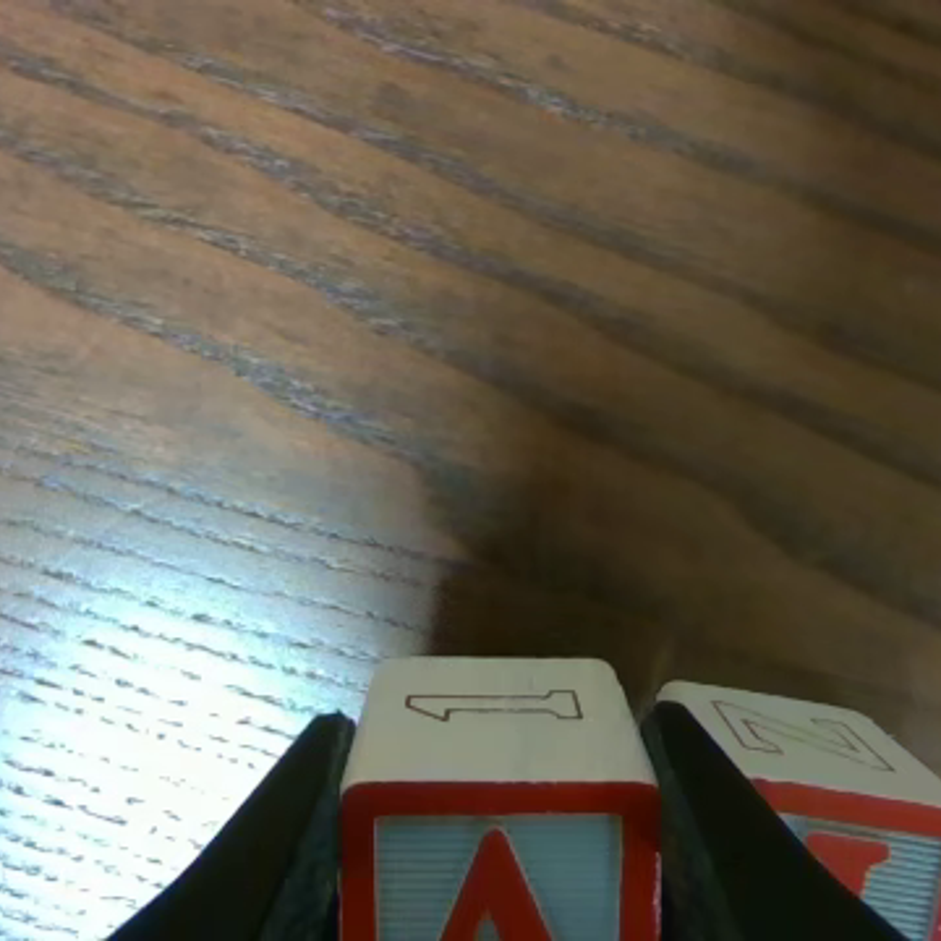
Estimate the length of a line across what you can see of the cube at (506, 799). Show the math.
True size ≈ 2.9 cm
Edges: (343, 799), (657, 799)
Size in pixels = 657 − 343 = 314 px
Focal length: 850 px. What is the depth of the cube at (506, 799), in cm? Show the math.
Distance = focal length × true size / size in pixels = 850 × 2.9 / 314 = 7.9 cm
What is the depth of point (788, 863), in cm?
6.4
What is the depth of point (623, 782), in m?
0.080
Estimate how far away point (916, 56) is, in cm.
11.5
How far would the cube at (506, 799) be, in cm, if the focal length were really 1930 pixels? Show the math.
Distance = focal length × true size / size in pixels = 1930 × 2.9 / 314 = 17.8 cm
